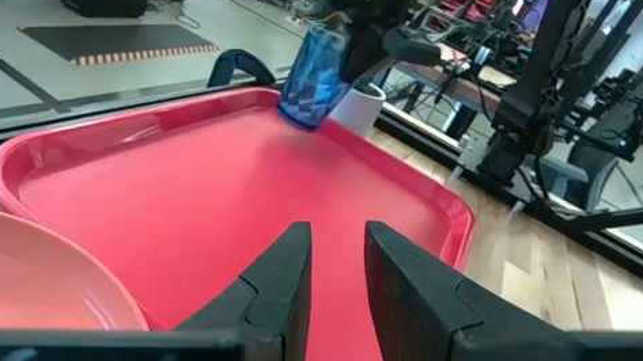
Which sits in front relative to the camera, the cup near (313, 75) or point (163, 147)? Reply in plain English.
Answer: Closer: point (163, 147)
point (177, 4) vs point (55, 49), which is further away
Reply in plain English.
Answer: The more distant is point (177, 4).
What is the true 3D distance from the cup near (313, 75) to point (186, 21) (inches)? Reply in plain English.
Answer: roughly 153.8 inches
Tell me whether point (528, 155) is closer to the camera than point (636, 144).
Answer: Yes
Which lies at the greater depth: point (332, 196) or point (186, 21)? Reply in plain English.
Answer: Farther: point (186, 21)
